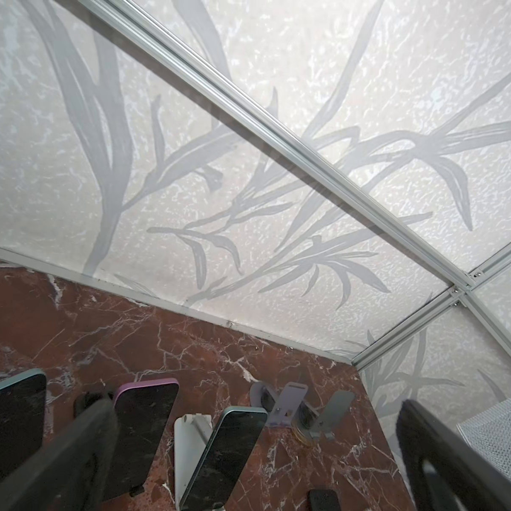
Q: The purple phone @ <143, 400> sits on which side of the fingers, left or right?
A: Left.
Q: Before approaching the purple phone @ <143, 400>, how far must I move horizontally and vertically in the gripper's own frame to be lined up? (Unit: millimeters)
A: Left 119 millimeters, down 181 millimeters.
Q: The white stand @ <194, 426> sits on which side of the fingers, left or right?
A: Left.
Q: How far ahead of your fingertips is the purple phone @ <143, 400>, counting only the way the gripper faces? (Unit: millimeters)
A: 150 millimeters.
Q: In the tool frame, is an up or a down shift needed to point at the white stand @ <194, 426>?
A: Down.
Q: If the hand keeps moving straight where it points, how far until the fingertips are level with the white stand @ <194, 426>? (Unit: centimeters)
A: 22.1 centimeters.
